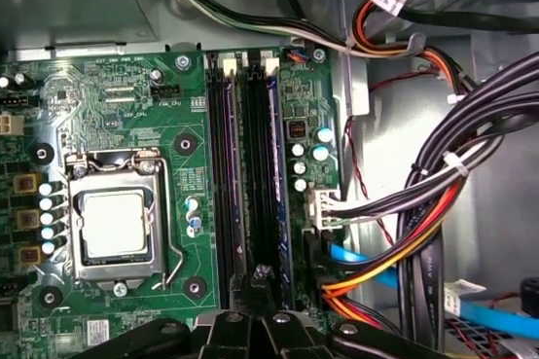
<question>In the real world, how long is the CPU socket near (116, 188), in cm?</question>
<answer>Roughly 6.6 cm</answer>
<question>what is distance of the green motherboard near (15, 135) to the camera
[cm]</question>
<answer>Roughly 20.0 cm</answer>
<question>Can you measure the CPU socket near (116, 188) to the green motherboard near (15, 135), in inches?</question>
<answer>Roughly 2.4 in</answer>
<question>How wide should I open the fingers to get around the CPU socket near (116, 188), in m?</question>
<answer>Roughly 0.047 m</answer>
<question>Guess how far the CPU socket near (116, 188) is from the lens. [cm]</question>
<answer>Roughly 19.7 cm</answer>
